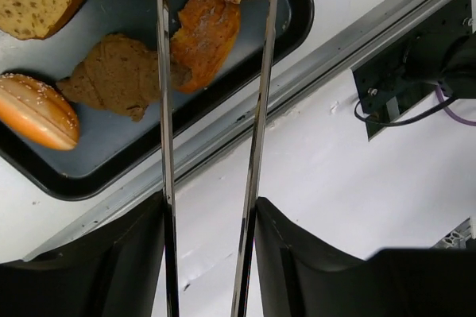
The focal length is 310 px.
- Would the dark tray at (114, 142) have to move rightward in the picture to reach its centre?
[a] yes [b] no
- [a] yes
- Which side of the bread slice at (28, 5) do I put my fingers on to slide it farther from the gripper, left or right, in the camera view?
[a] right [b] left
- [a] right
- Is the strip of image to the left of the dark tray at (114, 142) narrower than the strip to its right?
[a] no [b] yes
- [b] yes
- To push the bread slice at (28, 5) off the farther of the photo's left and right edges, which side of it do I poke, right or left?
[a] left [b] right
- [a] left
